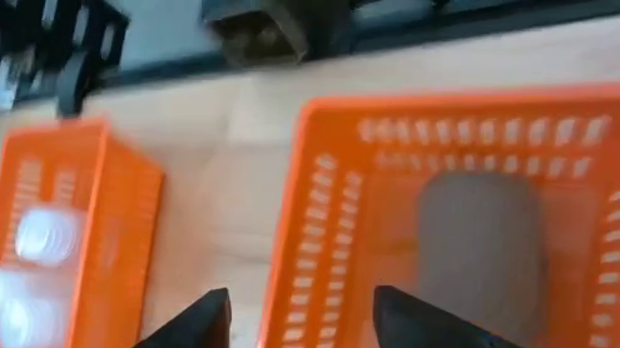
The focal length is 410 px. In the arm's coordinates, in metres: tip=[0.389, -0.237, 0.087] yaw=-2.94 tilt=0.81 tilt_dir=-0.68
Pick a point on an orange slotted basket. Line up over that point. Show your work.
Orange slotted basket: at (571, 138)
Going straight down, the gripper lands at: (400, 312)
Offset right in the picture ≈ 0.070 m
Offset up in the picture ≈ 0.052 m
Picture right, in the arm's axes = (cos(yaw), sin(yaw)) = (cos(-2.94), sin(-2.94)) = (-0.980, -0.200)
Picture up, in the arm's axes = (-sin(yaw), cos(yaw)) = (0.200, -0.980)
Move = offset right × picture right + offset up × picture up = 0.070 × (-0.980, -0.200) + 0.052 × (0.200, -0.980) = (-0.058, -0.065) m
Goal = tip + move = (0.389, -0.237) + (-0.058, -0.065) = (0.331, -0.302) m
Distance to move = √((-0.058)² + (-0.065)²) = 0.087 m
Lined up to begin with (within 0.02 m)? 0.087 ≥ 0.02, so no
